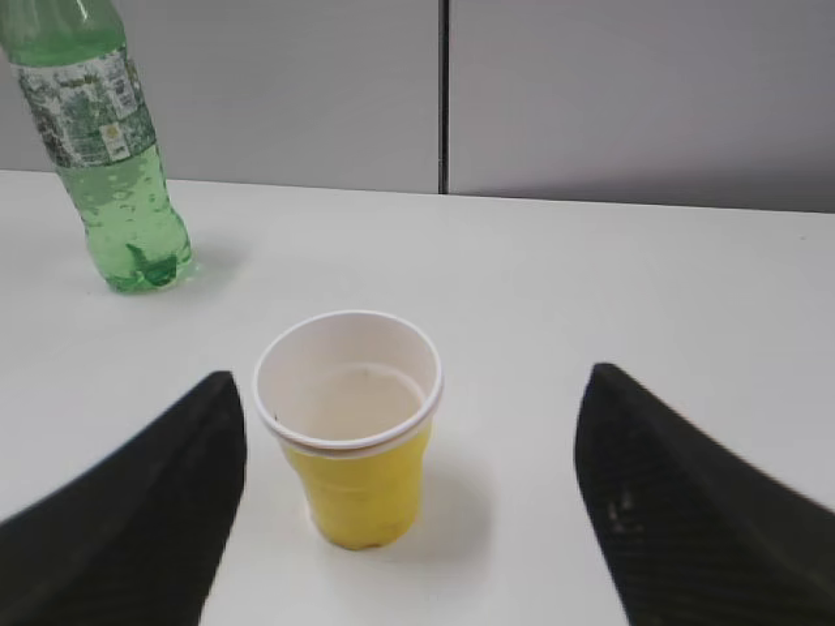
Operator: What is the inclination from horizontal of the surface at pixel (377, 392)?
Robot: ~69 deg
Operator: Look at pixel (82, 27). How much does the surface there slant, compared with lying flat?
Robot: ~68 deg
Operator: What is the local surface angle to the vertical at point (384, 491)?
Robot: ~10 deg
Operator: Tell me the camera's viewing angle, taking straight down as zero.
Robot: ~50 deg
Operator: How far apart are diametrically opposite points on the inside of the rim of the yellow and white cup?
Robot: ~66 mm
